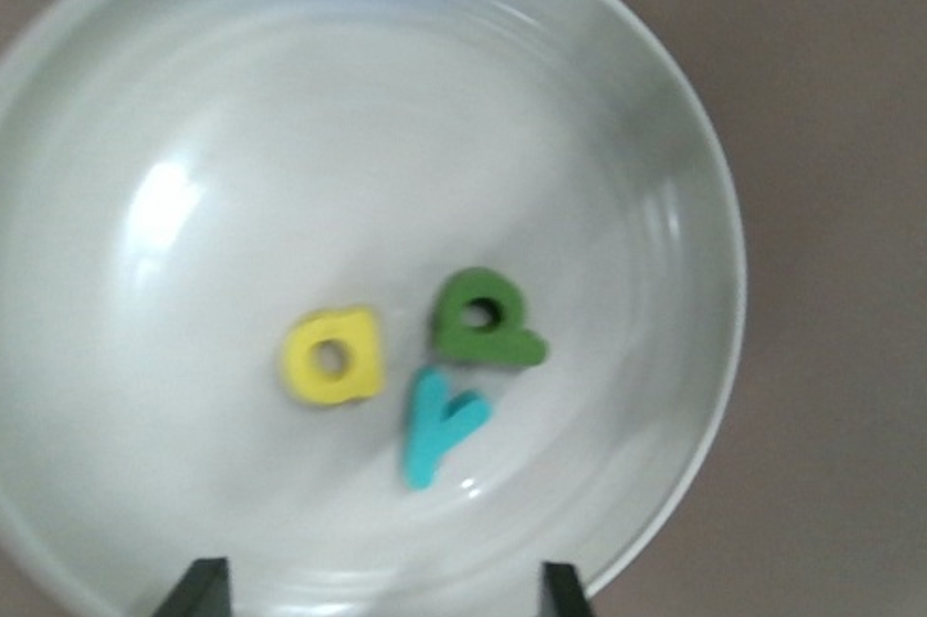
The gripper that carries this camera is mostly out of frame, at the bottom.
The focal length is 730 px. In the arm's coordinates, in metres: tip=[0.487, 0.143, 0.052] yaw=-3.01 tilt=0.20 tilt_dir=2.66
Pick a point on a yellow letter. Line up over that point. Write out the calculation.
Yellow letter: pixel (329, 355)
Spot straight below the gripper: (369, 496)
Gap right in the image ≈ -0.008 m
Gap up in the image ≈ 0.043 m
Image right, in the arm's axes = (cos(yaw), sin(yaw)) = (cos(-3.01), sin(-3.01)) = (-0.991, -0.131)
Image up, in the arm's axes = (-sin(yaw), cos(yaw)) = (0.131, -0.991)
Move = gap right * image right + gap up * image up = -0.008 * (-0.991, -0.131) + 0.043 * (0.131, -0.991) = (0.014, -0.042) m
Target = tip + move = (0.487, 0.143) + (0.014, -0.042) = (0.501, 0.101) m
Distance to move = sqrt(0.014^2 + (-0.042)^2) = 0.044 m
Already lined up (within 0.02 m)? 0.044 >= 0.02, so no
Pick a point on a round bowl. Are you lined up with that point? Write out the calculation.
Round bowl: pixel (333, 100)
Spot straight below the gripper: (369, 496)
Gap right in the image ≈ -0.005 m
Gap up in the image ≈ 0.110 m
Image right, in the arm's axes = (cos(yaw), sin(yaw)) = (cos(-3.01), sin(-3.01)) = (-0.991, -0.131)
Image up, in the arm's axes = (-sin(yaw), cos(yaw)) = (0.131, -0.991)
Move = gap right * image right + gap up * image up = -0.005 * (-0.991, -0.131) + 0.110 * (0.131, -0.991) = (0.019, -0.108) m
Target = tip + move = (0.487, 0.143) + (0.019, -0.108) = (0.506, 0.035) m
Distance to move = sqrt(0.019^2 + (-0.108)^2) = 0.110 m
Lined up (within 0.02 m)? 0.110 >= 0.02, so no
